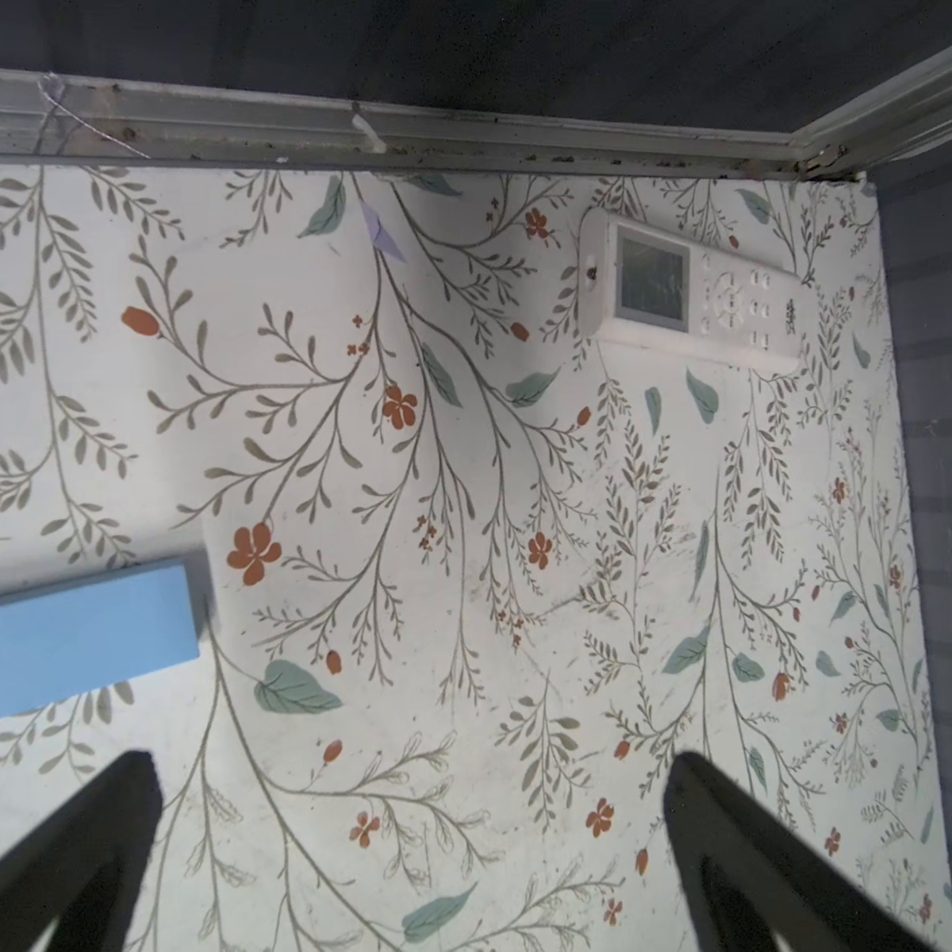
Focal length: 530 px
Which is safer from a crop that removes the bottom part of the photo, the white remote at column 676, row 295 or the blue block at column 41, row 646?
the white remote

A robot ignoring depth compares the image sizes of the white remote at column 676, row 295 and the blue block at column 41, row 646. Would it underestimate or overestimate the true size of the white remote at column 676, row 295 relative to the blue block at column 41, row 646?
underestimate

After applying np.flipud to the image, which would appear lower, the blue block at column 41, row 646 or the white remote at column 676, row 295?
the white remote

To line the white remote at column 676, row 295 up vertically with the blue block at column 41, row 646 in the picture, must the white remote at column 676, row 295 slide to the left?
yes

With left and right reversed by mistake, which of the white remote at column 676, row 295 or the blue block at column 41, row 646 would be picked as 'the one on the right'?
the blue block

